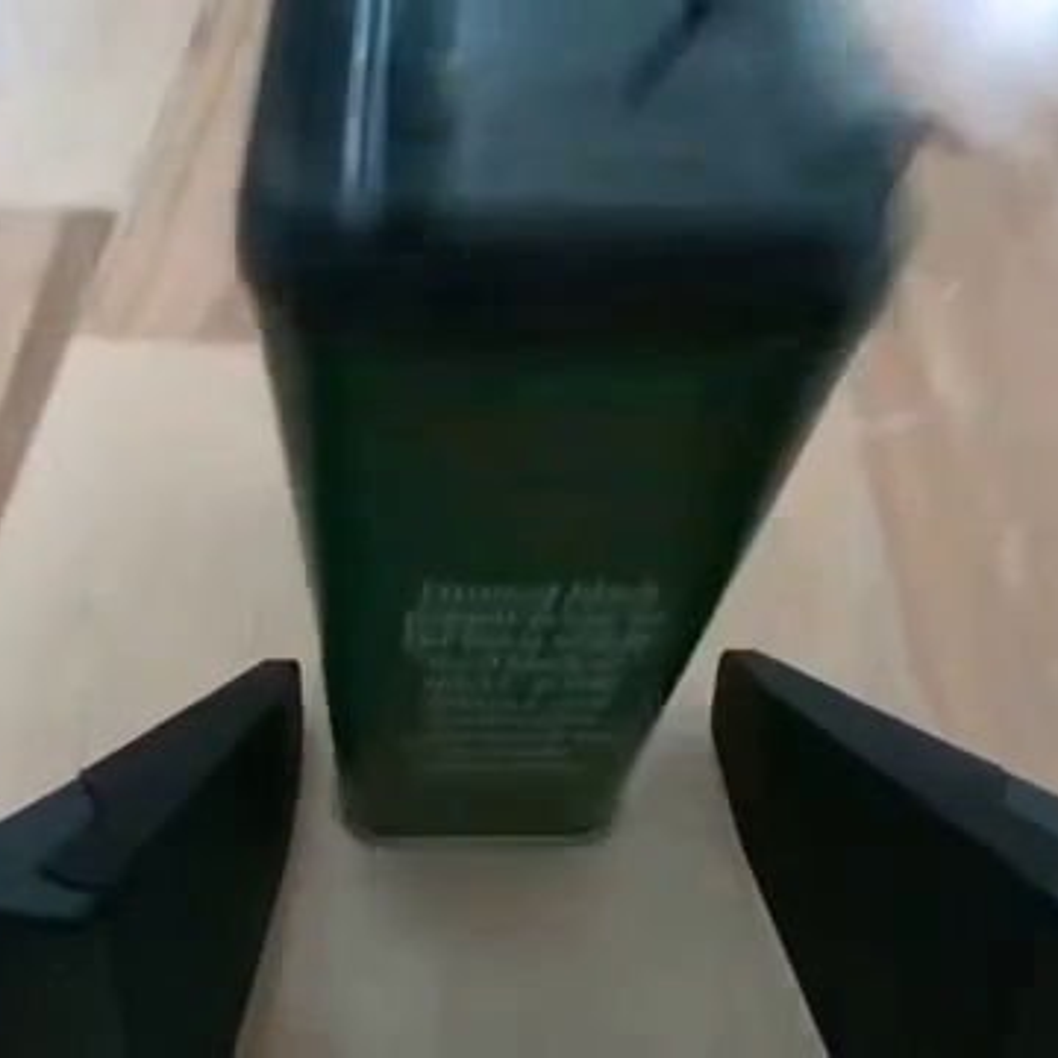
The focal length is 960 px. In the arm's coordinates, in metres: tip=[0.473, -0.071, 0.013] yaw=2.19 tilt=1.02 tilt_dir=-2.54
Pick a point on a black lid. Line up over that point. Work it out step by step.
Black lid: pixel (551, 166)
Where the gripper would land: (518, 705)
Gap right in the picture ≈ -0.006 m, ignoring height (the point only appears right of the landing spot because of the viewpoint)
Gap up in the picture ≈ -0.010 m, ignoring height (the point only appears above the landing spot because of the viewpoint)
Picture right, in the arm's axes = (cos(yaw), sin(yaw)) = (cos(2.19), sin(2.19)) = (-0.580, 0.814)
Picture up, in the arm's axes = (-sin(yaw), cos(yaw)) = (-0.814, -0.580)
Move = gap right · picture right + gap up · picture up = -0.006 · (-0.580, 0.814) + (-0.010) · (-0.814, -0.580) = (0.012, 0.001) m
Goal = tip + move = (0.473, -0.071) + (0.012, 0.001) = (0.485, -0.070) m
Length of the move = √(0.012² + 0.001²) = 0.012 m
Lined up to begin with (within 0.02 m)? 0.012 < 0.02, so yes
